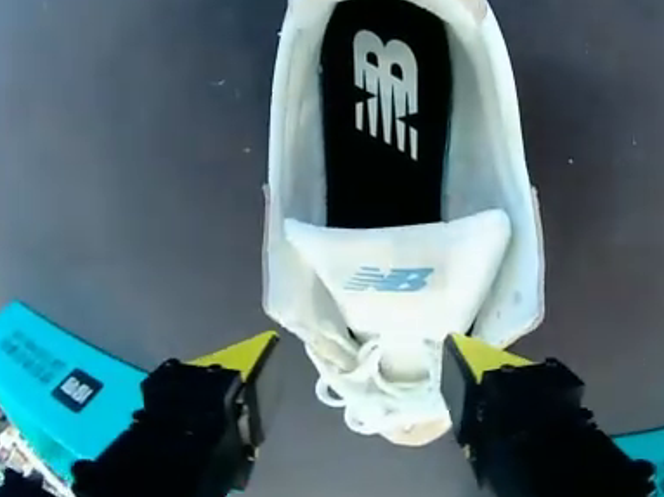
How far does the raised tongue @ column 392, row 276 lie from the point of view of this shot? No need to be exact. 12 centimetres
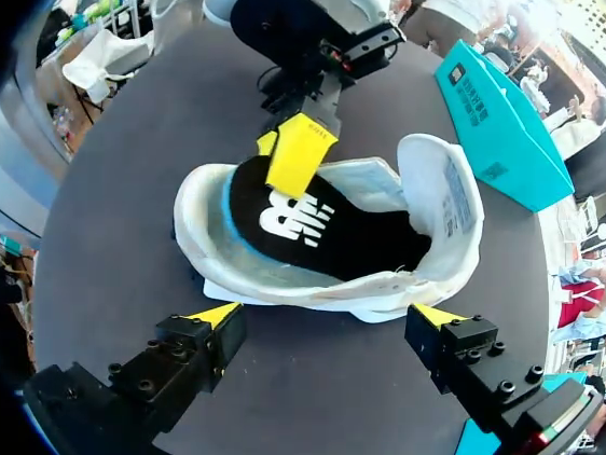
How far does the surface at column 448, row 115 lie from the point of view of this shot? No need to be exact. 37 centimetres
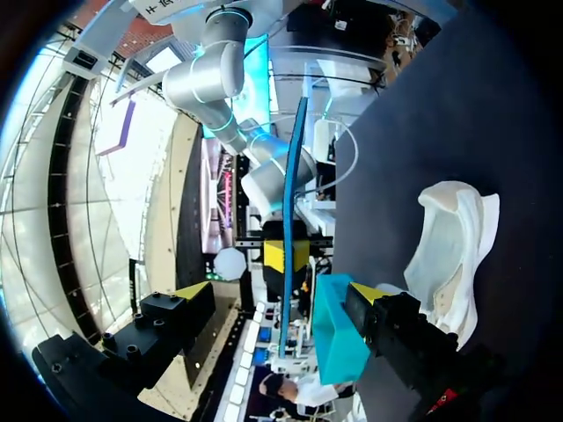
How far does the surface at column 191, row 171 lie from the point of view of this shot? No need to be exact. 540 centimetres
